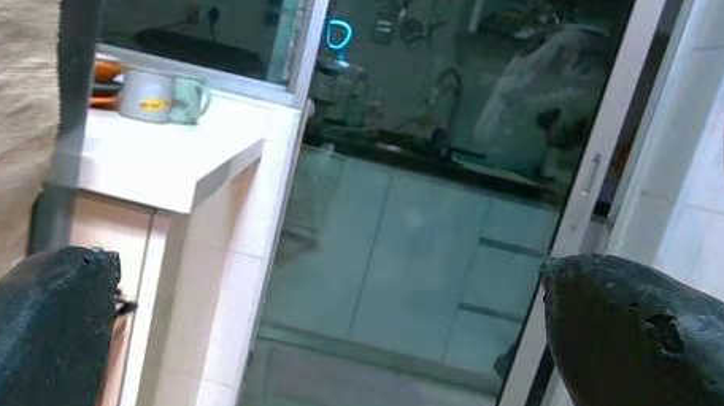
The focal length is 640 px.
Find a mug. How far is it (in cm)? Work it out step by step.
Pixel: (146, 95)
Edge pixels: (123, 91), (171, 100)
Span in the image = sqrt((171 - 123)^2 + (100 - 91)^2) = 49 px
Real span ≈ 7.3 cm
Distance = focal length * real span / span in the image = 640 * 7.3 / 49 = 95.3 cm
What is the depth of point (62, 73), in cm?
41.0
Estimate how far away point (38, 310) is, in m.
0.074
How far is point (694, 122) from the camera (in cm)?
104.7
